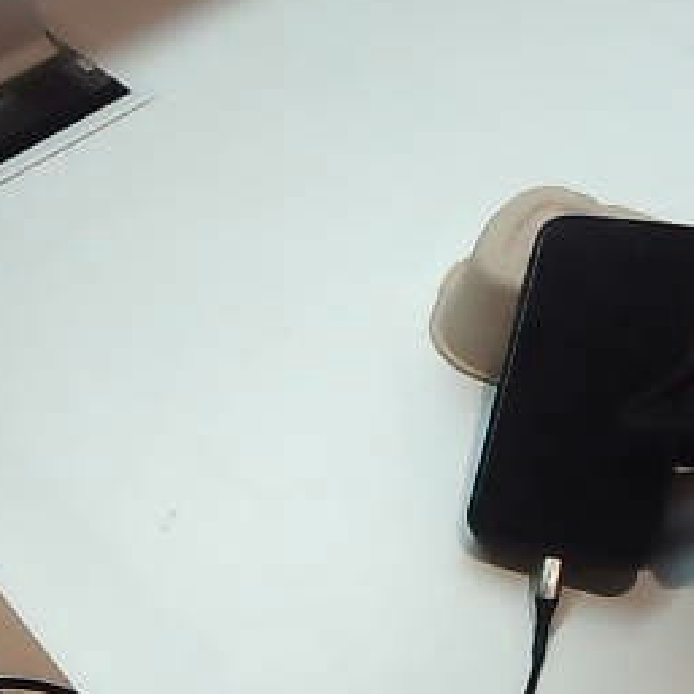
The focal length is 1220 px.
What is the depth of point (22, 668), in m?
0.45
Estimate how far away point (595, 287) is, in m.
0.56
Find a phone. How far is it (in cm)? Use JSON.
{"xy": [573, 484], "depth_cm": 53.5}
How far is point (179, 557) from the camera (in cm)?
56.0
